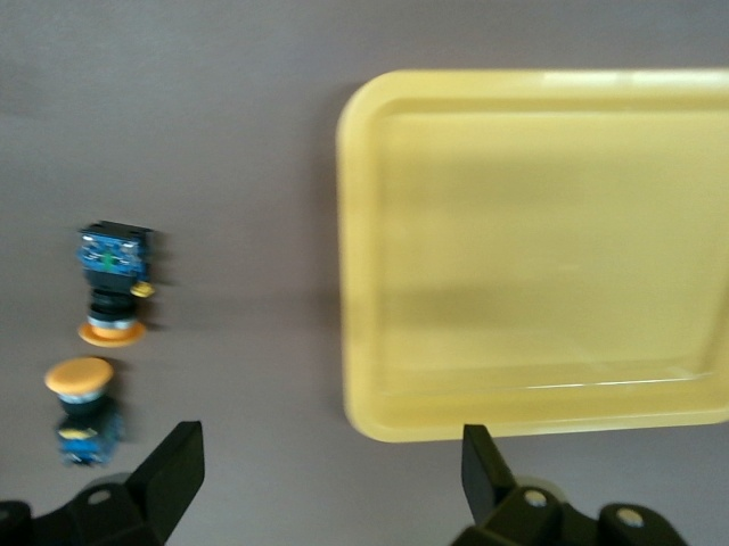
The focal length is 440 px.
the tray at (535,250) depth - 0.322m
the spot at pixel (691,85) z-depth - 0.267m
